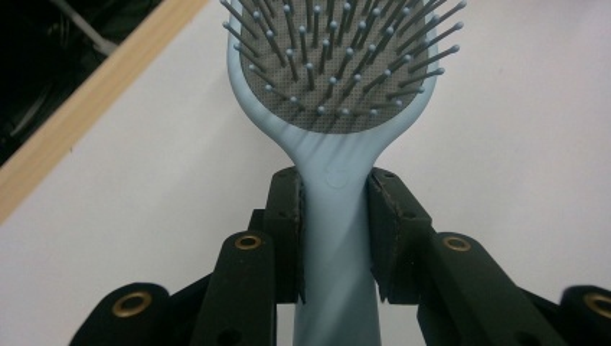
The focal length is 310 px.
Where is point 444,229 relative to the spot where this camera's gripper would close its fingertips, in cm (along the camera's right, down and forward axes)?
(9.3, 3.4, 11.6)

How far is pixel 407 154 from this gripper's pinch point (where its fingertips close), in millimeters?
163

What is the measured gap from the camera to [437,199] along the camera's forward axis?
0.783 ft

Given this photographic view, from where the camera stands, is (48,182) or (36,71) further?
(36,71)

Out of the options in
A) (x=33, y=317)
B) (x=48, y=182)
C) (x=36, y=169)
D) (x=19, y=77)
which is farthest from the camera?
(x=19, y=77)

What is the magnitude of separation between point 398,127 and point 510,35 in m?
0.276

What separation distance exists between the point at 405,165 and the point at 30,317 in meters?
0.343

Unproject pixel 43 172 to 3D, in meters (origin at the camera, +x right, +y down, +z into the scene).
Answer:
(-0.302, -0.001, 0.358)

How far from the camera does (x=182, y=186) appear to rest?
11.33 inches

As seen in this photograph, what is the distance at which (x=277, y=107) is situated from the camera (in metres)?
0.085

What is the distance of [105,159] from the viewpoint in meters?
0.318

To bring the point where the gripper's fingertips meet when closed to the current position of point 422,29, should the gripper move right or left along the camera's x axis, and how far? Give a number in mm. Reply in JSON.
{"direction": "right", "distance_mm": 21}

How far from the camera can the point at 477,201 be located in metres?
0.233

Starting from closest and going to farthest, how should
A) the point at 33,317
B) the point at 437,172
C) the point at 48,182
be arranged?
the point at 437,172
the point at 33,317
the point at 48,182

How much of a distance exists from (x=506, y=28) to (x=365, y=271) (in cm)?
30.5

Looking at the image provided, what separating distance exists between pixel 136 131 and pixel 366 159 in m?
0.308

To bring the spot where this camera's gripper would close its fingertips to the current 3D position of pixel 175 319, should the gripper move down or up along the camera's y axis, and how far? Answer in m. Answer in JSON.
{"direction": "down", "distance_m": 0.022}

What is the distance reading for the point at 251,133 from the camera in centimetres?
29.5

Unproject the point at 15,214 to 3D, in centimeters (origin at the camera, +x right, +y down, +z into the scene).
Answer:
(-29.4, 4.1, 31.4)

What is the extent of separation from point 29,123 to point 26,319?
151.9 cm

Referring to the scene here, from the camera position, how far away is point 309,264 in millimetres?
88

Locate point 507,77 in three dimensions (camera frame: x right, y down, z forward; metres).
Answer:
(0.173, -0.082, 0.266)

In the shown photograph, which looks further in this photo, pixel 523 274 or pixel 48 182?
pixel 48 182

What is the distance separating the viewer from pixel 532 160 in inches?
9.29

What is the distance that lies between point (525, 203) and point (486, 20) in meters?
0.178

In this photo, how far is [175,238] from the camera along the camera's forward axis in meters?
0.270

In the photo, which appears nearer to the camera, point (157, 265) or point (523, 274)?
point (523, 274)
